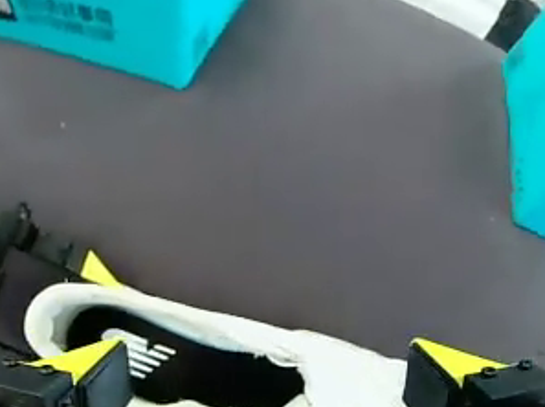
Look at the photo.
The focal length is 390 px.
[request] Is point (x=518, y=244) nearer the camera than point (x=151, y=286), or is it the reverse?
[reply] It's point (x=151, y=286).
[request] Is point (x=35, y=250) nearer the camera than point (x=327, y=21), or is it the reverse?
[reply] It's point (x=35, y=250).
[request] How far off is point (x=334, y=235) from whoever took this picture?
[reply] Estimated at 35.9cm.
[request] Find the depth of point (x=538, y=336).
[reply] It's roughly 35.1cm from the lens.
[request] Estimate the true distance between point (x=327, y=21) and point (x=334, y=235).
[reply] About 30.4cm.
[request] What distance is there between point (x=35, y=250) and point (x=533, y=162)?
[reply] ~51.9cm
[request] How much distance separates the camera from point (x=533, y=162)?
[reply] Approximately 39.1cm.
